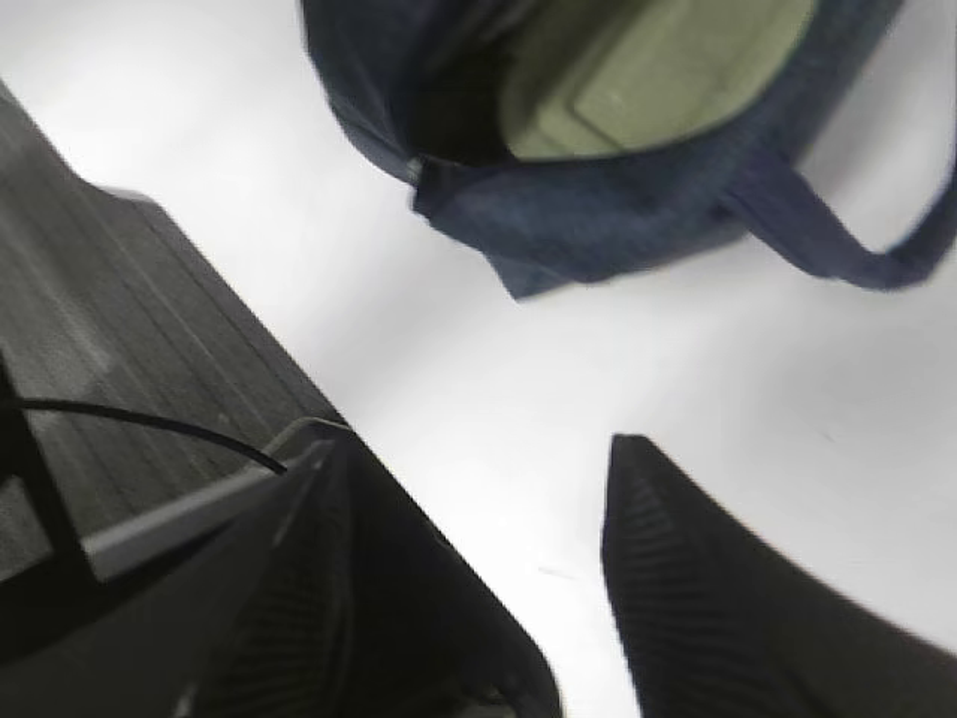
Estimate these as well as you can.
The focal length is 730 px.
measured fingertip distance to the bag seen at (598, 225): 8 cm
